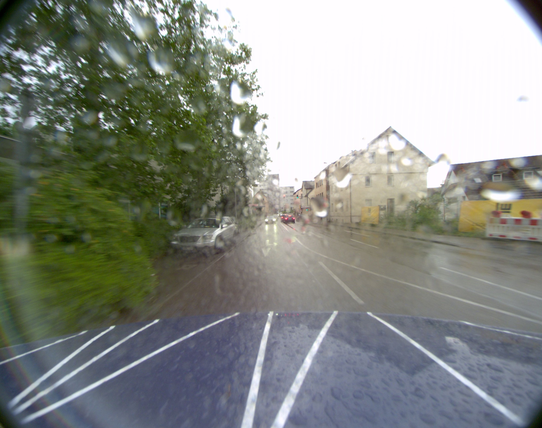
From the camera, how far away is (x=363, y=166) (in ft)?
76.2

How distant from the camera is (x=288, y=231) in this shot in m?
18.2

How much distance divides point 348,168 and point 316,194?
19.2m

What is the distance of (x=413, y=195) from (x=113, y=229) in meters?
28.6

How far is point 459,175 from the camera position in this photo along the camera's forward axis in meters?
28.9

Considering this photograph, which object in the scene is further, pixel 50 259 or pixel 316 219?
pixel 316 219

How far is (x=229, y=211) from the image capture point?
69.2ft

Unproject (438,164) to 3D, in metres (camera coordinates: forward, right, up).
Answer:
(22.88, 19.98, 6.25)

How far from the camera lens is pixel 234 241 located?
36.9 feet

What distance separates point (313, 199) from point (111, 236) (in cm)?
4208

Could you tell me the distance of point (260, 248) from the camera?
10.0m

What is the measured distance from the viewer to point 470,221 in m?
10.5

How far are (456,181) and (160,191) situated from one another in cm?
4036

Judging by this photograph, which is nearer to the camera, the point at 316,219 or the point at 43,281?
the point at 43,281

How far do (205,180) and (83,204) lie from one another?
15.7m

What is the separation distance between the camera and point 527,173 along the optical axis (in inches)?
980

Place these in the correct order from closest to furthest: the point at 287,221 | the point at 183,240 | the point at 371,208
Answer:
the point at 183,240 → the point at 371,208 → the point at 287,221

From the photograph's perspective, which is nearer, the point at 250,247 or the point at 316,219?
the point at 250,247

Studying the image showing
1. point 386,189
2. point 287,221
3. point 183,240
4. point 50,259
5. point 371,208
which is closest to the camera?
point 50,259

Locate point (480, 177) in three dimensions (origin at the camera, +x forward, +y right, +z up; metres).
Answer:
(27.44, 30.08, 5.63)

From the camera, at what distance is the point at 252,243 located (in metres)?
11.9

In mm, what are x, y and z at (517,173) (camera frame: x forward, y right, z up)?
(25631, 33045, 5779)

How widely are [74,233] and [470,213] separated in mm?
15888
